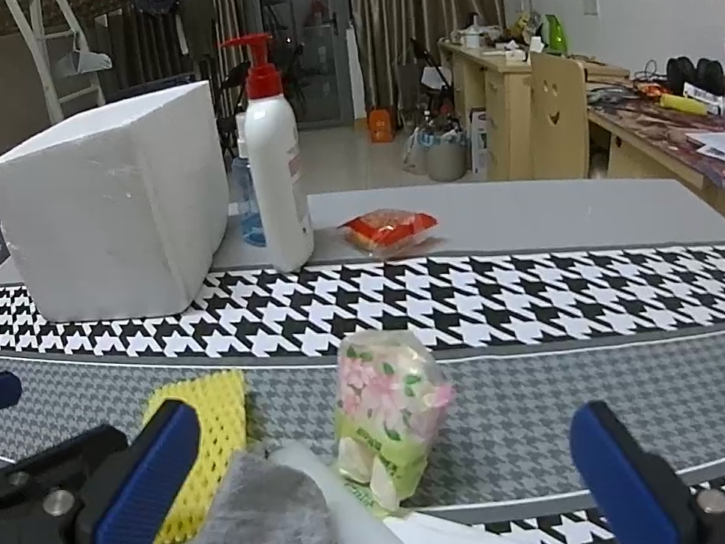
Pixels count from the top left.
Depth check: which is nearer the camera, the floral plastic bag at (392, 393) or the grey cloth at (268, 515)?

The grey cloth is closer.

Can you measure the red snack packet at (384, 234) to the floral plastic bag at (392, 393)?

I'd say 8.7 inches.

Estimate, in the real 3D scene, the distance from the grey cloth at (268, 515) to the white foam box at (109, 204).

Best guess: 9.9 inches.

